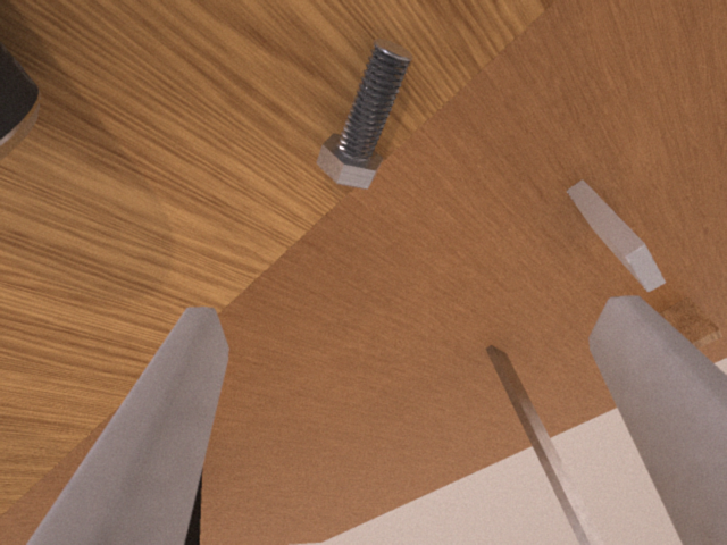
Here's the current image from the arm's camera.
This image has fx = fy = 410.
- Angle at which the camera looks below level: 41 degrees
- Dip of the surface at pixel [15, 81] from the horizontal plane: 86 degrees
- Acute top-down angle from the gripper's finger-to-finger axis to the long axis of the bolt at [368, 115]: 68 degrees
